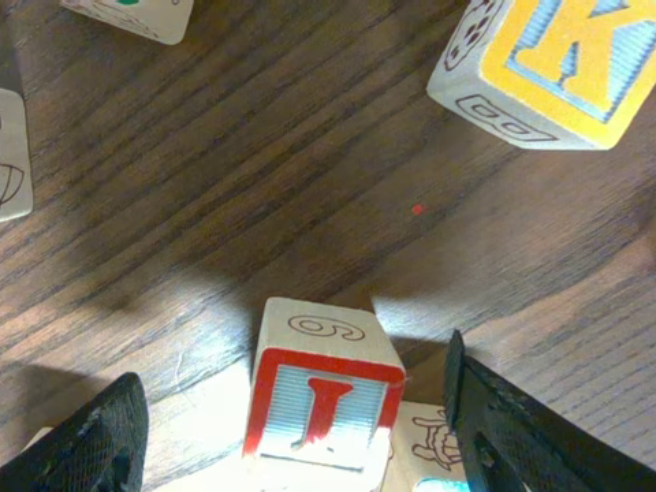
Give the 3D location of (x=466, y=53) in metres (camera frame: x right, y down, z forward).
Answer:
(0.027, -0.037, 0.089)

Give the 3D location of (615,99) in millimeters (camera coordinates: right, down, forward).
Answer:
(52, -27, 84)

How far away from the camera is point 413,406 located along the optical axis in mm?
126

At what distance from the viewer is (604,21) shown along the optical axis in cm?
8.1

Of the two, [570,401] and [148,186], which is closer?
[148,186]

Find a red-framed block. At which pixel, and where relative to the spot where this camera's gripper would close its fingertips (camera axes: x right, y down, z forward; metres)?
[319,398], offset (0.007, -0.003, -0.004)

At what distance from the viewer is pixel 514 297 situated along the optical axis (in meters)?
0.124

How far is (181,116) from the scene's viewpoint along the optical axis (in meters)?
0.106

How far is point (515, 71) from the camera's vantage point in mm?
82

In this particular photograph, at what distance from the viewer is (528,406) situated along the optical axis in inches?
2.92

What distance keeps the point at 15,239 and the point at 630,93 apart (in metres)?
0.140

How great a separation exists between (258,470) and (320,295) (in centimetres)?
4.5

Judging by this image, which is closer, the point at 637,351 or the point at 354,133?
the point at 354,133

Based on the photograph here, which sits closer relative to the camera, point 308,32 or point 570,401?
point 308,32

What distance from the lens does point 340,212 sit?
0.115 metres

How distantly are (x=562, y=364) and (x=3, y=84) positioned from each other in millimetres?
164

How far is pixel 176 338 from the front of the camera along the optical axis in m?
0.117

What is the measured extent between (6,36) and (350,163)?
0.088 meters
